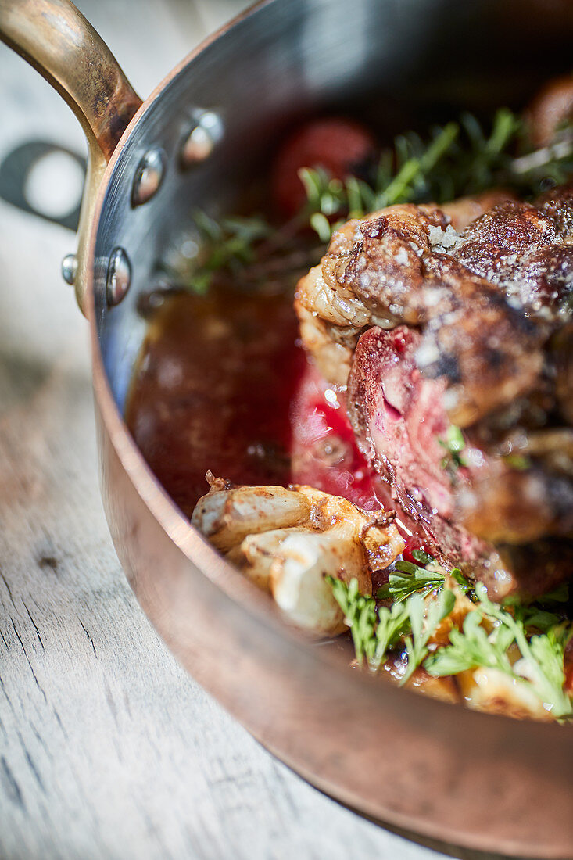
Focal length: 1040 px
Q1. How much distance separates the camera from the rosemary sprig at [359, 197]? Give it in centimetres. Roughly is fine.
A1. 33 centimetres.

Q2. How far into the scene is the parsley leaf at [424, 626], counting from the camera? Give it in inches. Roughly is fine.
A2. 10 inches.

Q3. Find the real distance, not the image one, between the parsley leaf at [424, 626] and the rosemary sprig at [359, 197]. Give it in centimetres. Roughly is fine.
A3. 15 centimetres.

